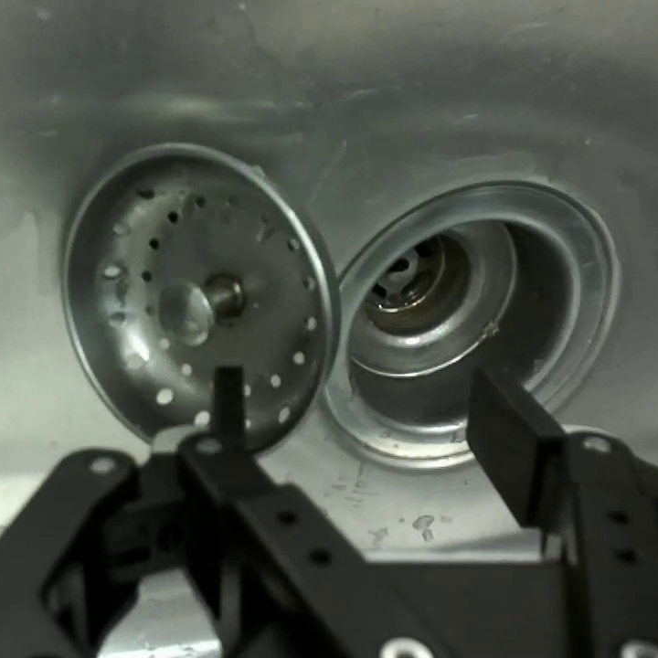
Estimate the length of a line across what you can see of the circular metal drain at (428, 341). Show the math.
Physical span ≈ 11.3 cm
Edges: (326, 405), (605, 232)
Span in pixels = √((605 - 326)² + (405 - 232)²) = 328 px
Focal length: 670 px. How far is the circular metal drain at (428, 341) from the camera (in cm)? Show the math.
Distance from the camera = focal length × physical span / span in pixels = 670 × 11.3 / 328 = 23.1 cm
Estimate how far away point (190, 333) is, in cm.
19.2
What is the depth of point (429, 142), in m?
0.20
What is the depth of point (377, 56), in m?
0.18
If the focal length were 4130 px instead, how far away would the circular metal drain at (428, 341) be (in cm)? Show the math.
Distance from the camera = focal length × physical span / span in pixels = 4130 × 11.3 / 328 = 142.3 cm
